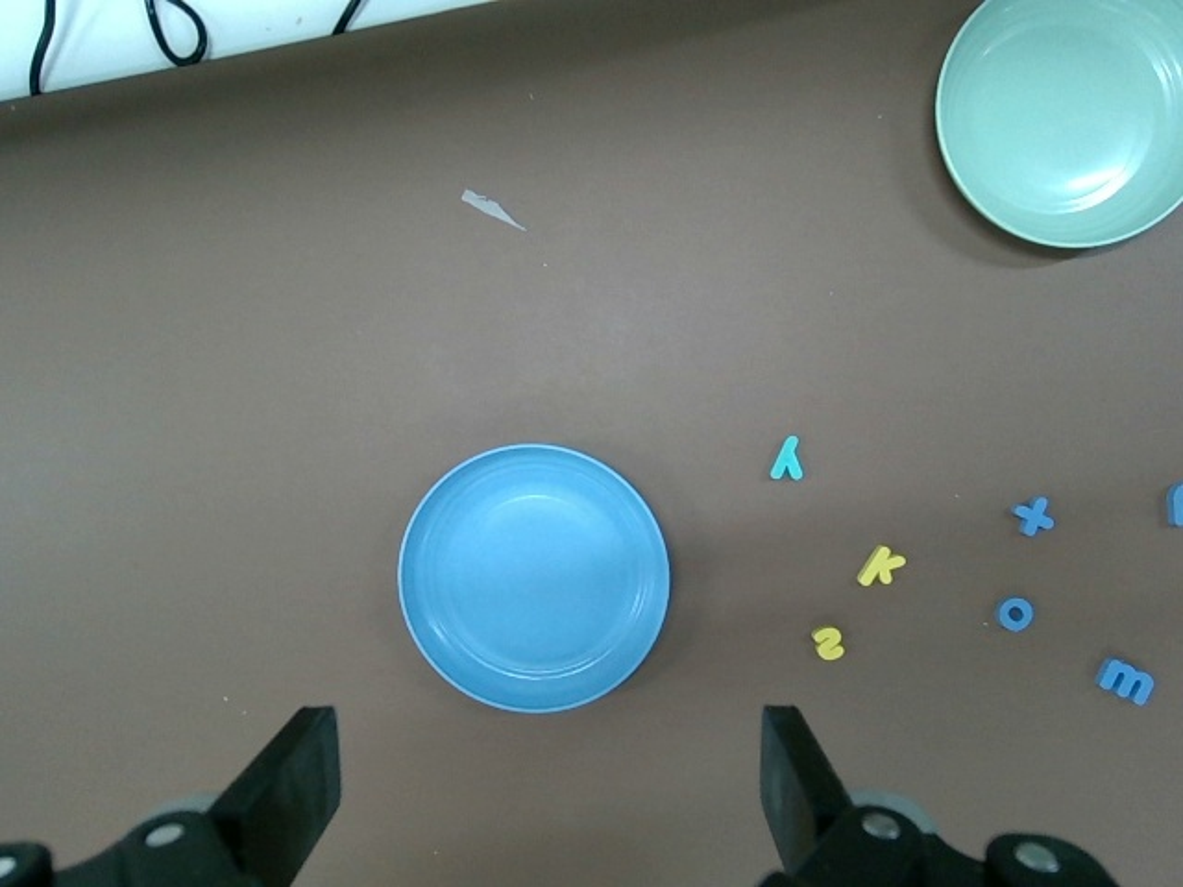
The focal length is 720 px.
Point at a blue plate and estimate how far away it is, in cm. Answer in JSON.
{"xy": [535, 577], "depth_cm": 53.9}
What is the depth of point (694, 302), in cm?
53.4
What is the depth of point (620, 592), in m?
0.536
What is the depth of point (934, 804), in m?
0.544
